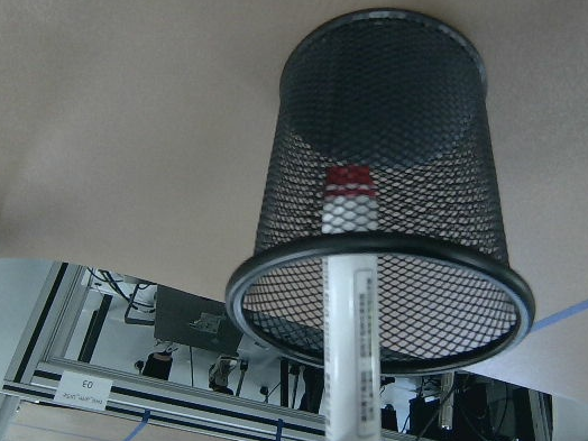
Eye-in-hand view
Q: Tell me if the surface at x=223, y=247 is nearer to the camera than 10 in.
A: No
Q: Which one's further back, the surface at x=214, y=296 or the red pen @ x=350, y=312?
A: The surface at x=214, y=296
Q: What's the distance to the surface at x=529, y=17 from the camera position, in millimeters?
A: Around 185 mm
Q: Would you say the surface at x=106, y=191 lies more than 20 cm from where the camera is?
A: Yes
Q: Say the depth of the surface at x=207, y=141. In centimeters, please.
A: Around 26.6 cm
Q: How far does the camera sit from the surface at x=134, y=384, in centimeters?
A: Around 97.5 cm
